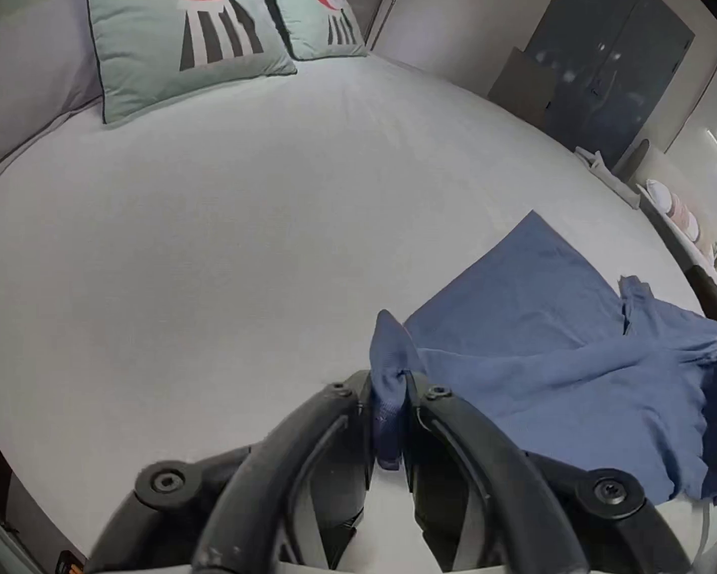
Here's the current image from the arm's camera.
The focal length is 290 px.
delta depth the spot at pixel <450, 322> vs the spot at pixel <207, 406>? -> around 73 mm
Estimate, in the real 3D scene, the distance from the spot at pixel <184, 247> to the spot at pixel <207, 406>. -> around 122 mm
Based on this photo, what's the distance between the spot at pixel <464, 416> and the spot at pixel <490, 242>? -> around 266 mm
